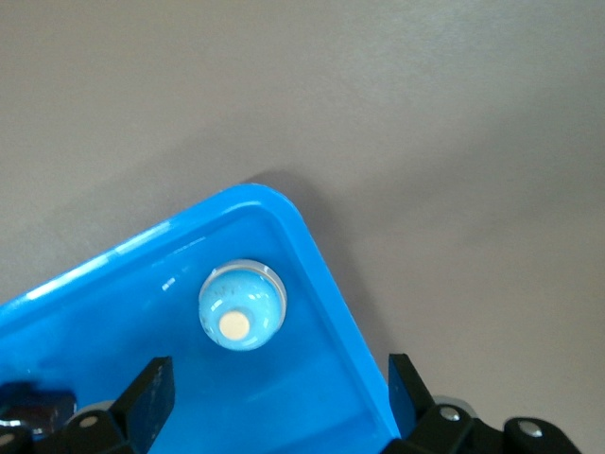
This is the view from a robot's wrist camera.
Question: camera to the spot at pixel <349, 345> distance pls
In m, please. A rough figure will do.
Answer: ~0.26 metres.

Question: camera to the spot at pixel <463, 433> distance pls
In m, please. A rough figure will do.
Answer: ~0.10 metres.

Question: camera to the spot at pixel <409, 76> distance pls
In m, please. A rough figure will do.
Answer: ~0.25 metres.

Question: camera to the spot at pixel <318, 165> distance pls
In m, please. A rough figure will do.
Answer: ~0.26 metres.

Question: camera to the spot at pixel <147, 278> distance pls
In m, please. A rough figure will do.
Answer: ~0.28 metres.

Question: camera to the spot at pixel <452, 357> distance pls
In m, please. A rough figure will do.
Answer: ~0.29 metres.

